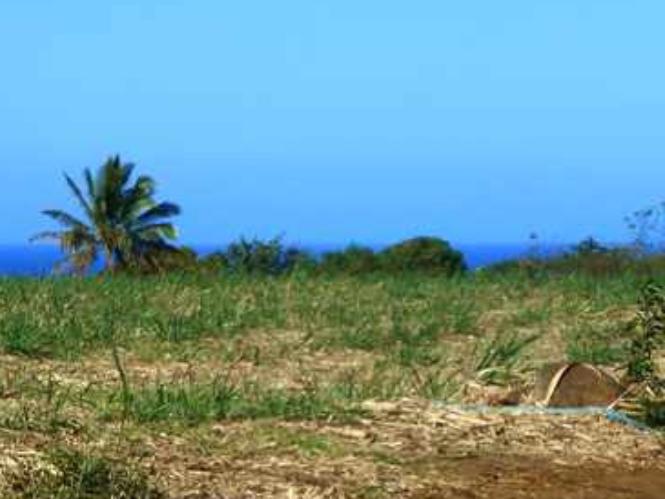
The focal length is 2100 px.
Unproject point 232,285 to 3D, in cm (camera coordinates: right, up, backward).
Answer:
(-116, -41, -2437)

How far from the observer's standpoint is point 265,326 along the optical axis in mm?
18179

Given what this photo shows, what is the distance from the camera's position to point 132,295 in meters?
21.7

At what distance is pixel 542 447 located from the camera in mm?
10644

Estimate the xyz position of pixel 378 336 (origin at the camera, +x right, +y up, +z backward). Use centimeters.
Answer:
(38, -72, -1739)

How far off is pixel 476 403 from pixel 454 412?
2.94 ft

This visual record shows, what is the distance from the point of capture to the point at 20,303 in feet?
66.0

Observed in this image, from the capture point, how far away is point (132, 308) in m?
19.4

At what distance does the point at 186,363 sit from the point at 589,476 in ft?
16.6

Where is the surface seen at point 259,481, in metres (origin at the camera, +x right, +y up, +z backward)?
(-0.31, -0.97, -8.81)

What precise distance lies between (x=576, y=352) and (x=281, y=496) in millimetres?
8351

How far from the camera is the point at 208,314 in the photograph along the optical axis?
61.6 feet

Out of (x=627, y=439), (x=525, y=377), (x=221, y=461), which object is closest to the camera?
(x=221, y=461)

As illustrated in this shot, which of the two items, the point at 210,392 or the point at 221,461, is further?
the point at 210,392

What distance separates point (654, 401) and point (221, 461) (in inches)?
138

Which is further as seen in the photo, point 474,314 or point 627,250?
point 627,250

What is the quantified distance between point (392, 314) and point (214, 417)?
10245 mm

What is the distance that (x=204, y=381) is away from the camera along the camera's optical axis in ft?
43.1

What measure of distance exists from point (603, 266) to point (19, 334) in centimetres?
2900

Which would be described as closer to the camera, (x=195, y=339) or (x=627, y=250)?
(x=195, y=339)

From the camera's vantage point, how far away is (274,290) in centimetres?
2356

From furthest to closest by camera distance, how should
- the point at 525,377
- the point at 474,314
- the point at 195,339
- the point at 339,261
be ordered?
1. the point at 339,261
2. the point at 474,314
3. the point at 195,339
4. the point at 525,377

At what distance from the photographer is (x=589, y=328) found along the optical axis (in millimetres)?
20031
